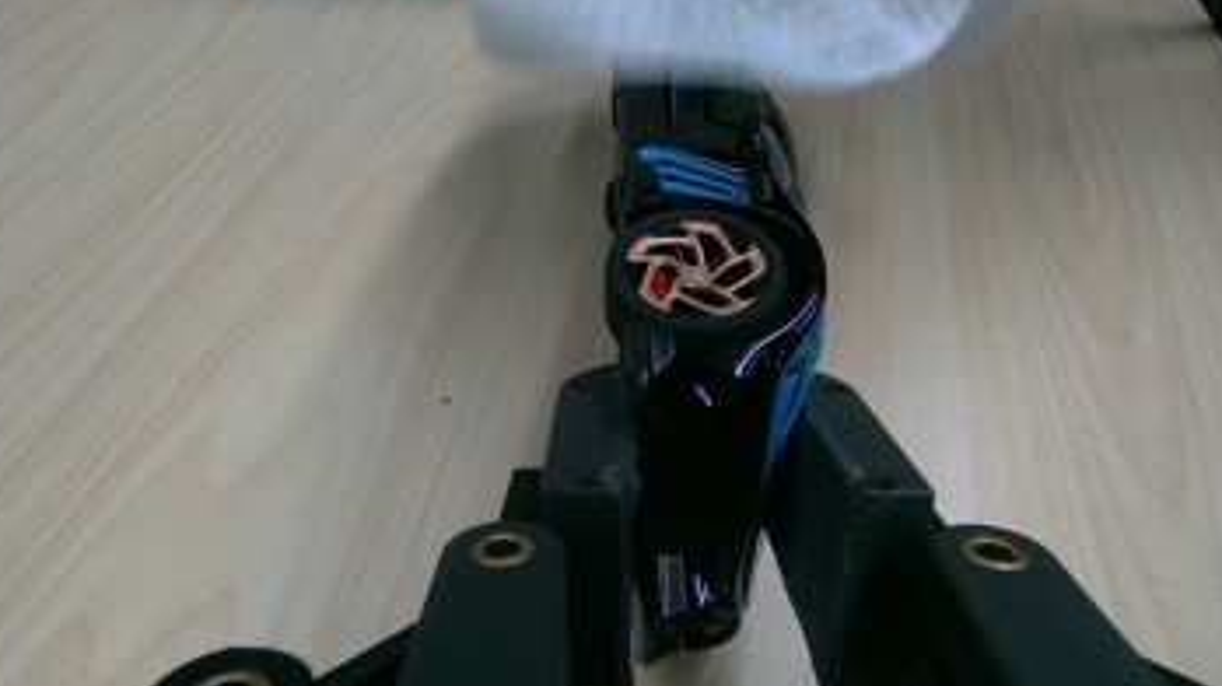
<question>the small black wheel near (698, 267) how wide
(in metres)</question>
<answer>0.018m.</answer>
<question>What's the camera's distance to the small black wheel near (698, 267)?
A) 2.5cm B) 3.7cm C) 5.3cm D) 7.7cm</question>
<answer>D</answer>
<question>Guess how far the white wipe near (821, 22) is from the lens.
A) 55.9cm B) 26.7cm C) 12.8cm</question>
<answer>C</answer>
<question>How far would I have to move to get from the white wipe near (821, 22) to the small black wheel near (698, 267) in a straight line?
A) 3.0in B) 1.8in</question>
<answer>A</answer>
